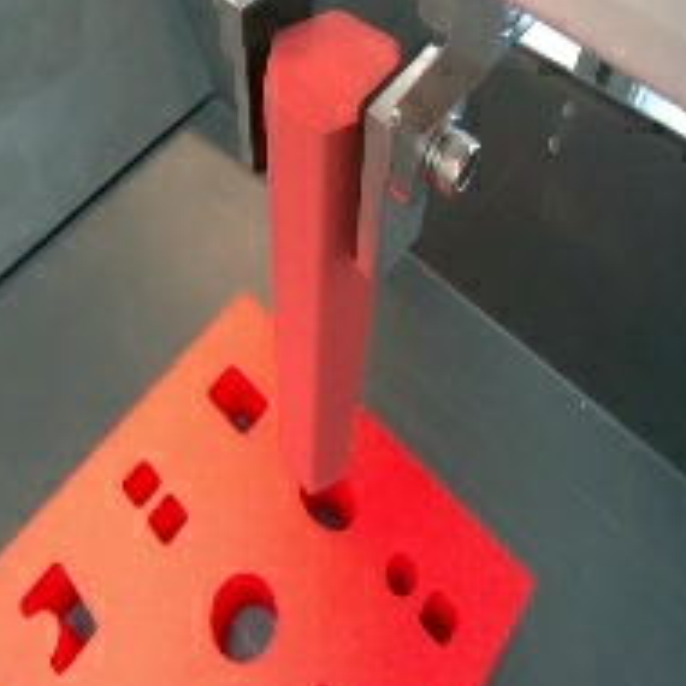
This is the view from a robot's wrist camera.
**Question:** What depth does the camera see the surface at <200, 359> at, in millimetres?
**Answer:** About 368 millimetres.

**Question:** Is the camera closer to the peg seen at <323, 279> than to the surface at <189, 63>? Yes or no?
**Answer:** Yes.

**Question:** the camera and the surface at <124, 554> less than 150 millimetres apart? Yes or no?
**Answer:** No.

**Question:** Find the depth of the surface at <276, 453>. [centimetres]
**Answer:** About 34.3 centimetres.

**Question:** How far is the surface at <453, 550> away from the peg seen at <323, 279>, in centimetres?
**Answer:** About 21.6 centimetres.

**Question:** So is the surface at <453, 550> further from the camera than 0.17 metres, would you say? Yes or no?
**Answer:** Yes.

